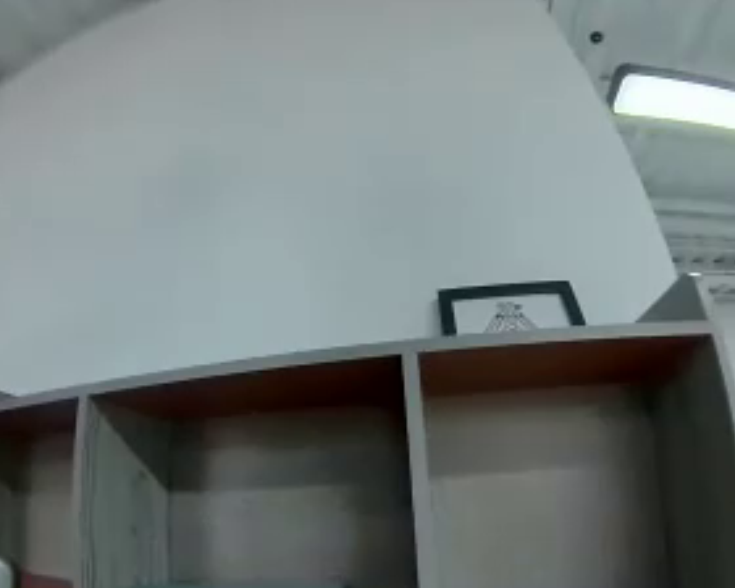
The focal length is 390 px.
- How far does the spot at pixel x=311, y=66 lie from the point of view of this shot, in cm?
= 74.3
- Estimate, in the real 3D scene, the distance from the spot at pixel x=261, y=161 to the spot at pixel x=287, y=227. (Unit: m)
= 0.151
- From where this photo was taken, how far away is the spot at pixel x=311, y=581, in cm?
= 32.5
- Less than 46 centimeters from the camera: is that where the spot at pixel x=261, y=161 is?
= no
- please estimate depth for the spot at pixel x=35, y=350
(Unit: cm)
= 55.1
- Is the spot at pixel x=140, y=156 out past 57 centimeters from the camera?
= yes
